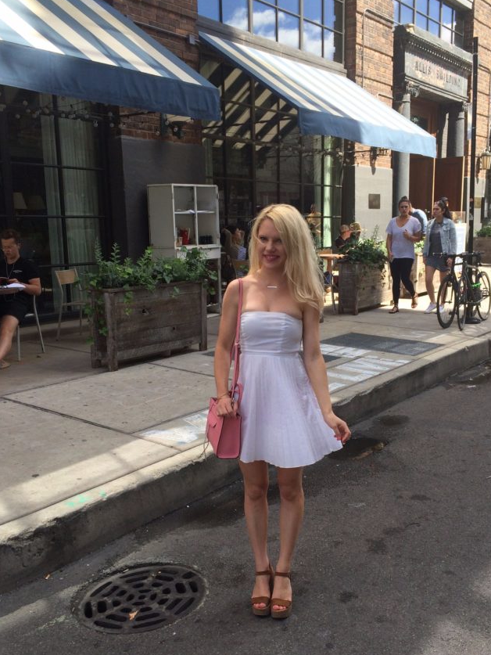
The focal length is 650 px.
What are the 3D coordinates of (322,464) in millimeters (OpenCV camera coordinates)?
(582, 1034, 4842)

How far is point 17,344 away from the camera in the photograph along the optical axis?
300 inches

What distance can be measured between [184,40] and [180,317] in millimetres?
5191

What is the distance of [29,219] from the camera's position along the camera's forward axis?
889 cm

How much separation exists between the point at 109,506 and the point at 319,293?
5.84ft

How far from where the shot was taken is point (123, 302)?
6621 millimetres

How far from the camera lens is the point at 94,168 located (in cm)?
956

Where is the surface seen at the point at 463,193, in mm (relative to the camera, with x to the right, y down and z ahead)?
(6279, -3848, 18670)

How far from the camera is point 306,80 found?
11923mm

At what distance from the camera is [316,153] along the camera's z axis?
13861 mm

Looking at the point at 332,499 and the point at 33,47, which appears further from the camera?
the point at 33,47

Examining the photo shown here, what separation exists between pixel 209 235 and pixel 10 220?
2998 mm

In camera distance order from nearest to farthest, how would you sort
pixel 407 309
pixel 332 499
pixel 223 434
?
pixel 223 434 → pixel 332 499 → pixel 407 309

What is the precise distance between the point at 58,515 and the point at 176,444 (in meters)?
1.20

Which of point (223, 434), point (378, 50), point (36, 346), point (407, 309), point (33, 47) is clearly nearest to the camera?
point (223, 434)

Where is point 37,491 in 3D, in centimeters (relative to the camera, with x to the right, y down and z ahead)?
(-121, 95, 377)

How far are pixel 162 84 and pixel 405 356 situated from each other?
167 inches

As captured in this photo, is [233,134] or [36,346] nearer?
[36,346]

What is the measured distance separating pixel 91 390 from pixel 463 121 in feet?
54.0

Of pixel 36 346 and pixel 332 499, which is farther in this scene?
pixel 36 346

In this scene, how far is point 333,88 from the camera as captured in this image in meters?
12.4

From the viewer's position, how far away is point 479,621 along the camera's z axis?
2.77 m

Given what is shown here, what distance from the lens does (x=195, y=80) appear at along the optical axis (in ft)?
27.9
